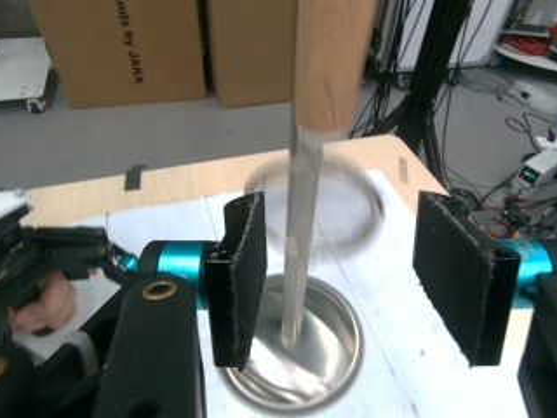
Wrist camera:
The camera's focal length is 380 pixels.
If I'm looking through this camera, how far away is the point at (519, 211), in feet? Just the number.
4.6
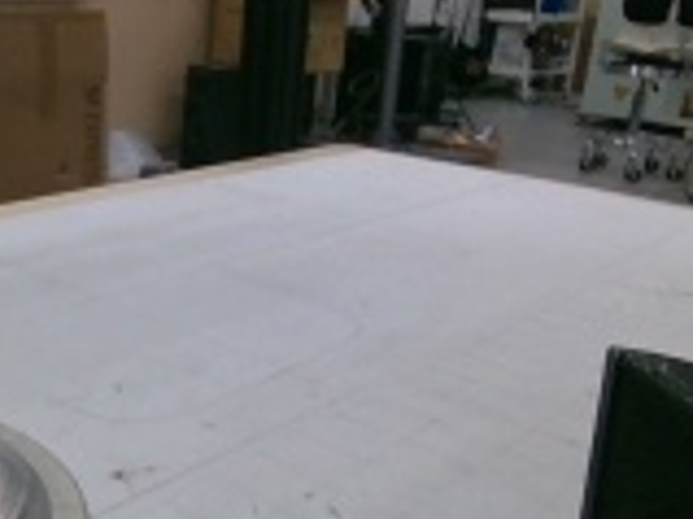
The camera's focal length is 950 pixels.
If I'm looking through this camera, how far away is the point at (281, 185), in feet? Just the number.
2.7
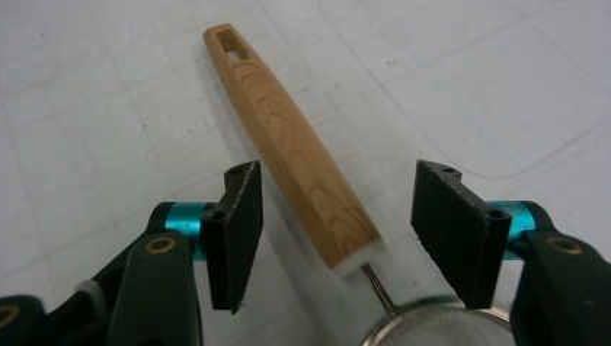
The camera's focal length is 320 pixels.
If I'm looking through this camera, how far away is the point at (370, 292), in feet? Just the number.
0.4
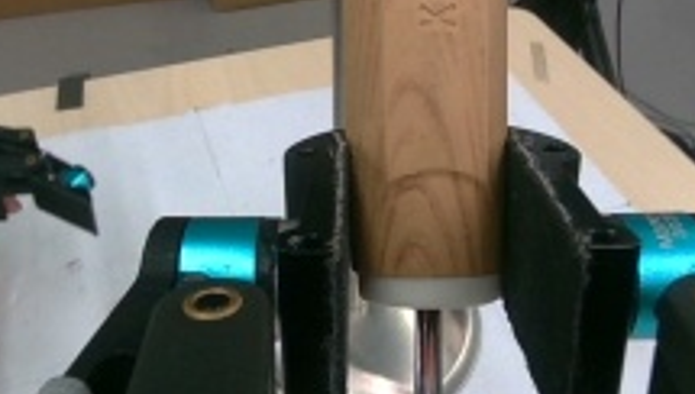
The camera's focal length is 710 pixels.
If I'm looking through this camera, how far away is the point at (1, 321), in feet? Just the number.
1.3
